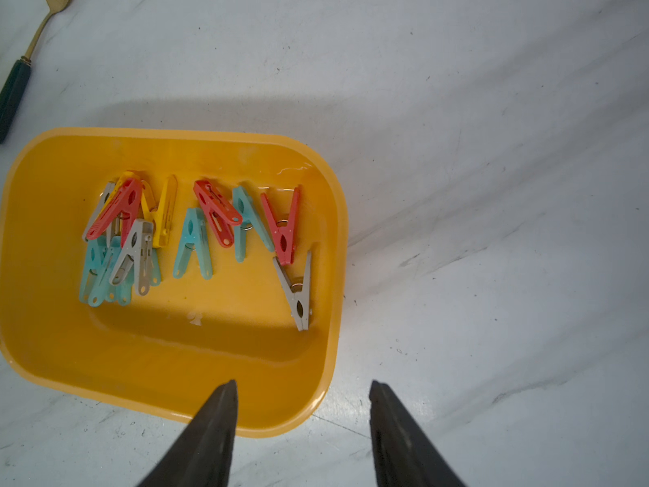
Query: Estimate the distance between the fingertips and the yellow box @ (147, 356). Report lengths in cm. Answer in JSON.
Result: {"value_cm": 17.9}
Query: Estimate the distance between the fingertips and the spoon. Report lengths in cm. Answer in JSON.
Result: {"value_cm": 38.5}
